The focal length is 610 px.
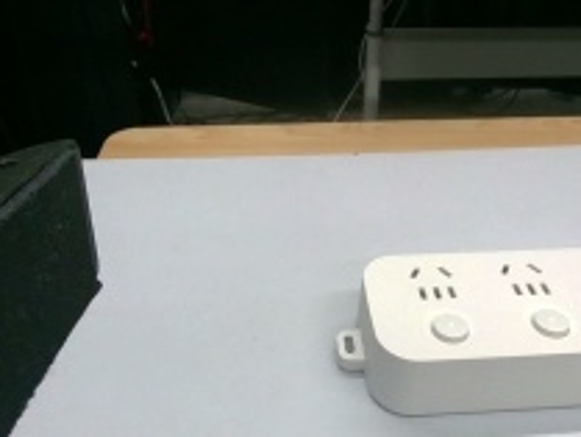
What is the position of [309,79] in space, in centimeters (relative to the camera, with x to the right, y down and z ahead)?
(7.3, -49.9, 214.7)

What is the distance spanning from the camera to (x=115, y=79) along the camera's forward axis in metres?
1.532

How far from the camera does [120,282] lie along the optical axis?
32.5 centimetres

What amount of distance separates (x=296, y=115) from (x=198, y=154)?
68.10 inches

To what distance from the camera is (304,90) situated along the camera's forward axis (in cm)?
217.0

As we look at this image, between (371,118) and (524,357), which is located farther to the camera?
(371,118)

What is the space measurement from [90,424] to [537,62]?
1889 mm

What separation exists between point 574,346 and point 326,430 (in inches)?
4.07

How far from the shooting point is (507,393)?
23.9cm

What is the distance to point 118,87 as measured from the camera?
155.0 cm

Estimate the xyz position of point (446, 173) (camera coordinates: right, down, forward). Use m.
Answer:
(0.110, -0.032, 0.419)

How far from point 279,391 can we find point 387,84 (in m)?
1.868

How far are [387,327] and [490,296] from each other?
0.052 metres

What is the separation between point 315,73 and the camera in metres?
2.132

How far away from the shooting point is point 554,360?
23.2cm

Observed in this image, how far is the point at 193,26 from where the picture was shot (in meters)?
2.092

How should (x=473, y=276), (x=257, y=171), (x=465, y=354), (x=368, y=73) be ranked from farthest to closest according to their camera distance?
(x=368, y=73) > (x=257, y=171) > (x=473, y=276) > (x=465, y=354)

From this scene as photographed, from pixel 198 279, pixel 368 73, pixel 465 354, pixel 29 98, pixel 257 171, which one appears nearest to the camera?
pixel 465 354

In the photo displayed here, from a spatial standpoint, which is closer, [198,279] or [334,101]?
[198,279]

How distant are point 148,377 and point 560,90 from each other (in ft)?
7.466

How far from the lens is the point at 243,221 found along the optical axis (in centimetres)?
37.3

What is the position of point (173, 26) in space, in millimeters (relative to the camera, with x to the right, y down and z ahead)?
(-401, -667, 2097)

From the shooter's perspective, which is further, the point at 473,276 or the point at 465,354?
the point at 473,276
